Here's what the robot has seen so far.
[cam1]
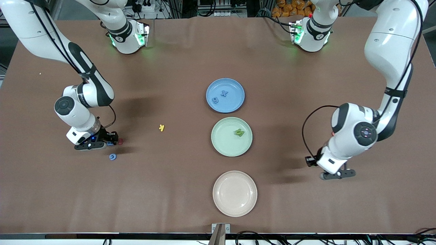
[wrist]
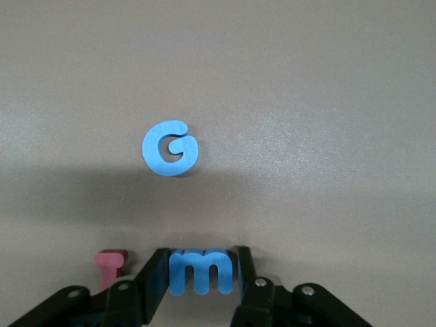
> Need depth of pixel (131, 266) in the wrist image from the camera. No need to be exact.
approx. 154 mm
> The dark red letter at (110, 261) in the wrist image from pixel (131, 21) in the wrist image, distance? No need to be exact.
approx. 142 mm
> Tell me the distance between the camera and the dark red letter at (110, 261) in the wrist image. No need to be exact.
approx. 146 mm
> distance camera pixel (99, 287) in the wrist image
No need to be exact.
approx. 153 mm
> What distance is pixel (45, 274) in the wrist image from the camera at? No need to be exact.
approx. 153 mm
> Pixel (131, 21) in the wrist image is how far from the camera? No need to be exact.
approx. 159 mm
